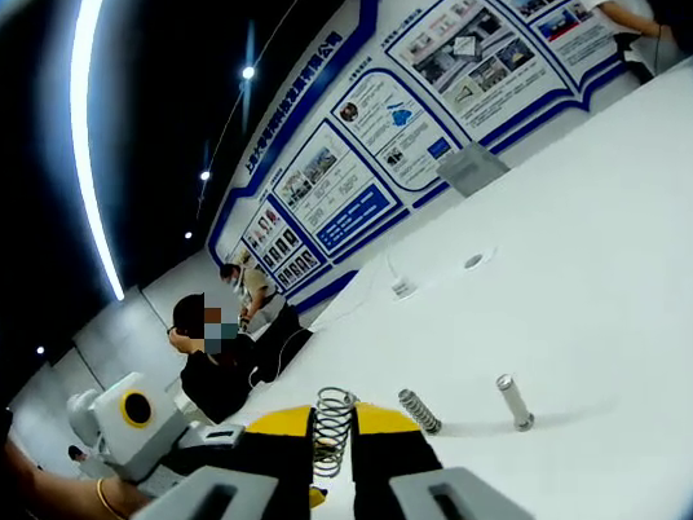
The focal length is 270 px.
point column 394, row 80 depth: 1.81 meters
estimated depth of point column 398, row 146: 2.13 meters
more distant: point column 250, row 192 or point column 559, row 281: point column 250, row 192
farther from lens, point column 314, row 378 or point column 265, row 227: point column 265, row 227
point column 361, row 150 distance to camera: 2.31 meters
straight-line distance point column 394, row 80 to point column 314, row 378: 2.16 meters
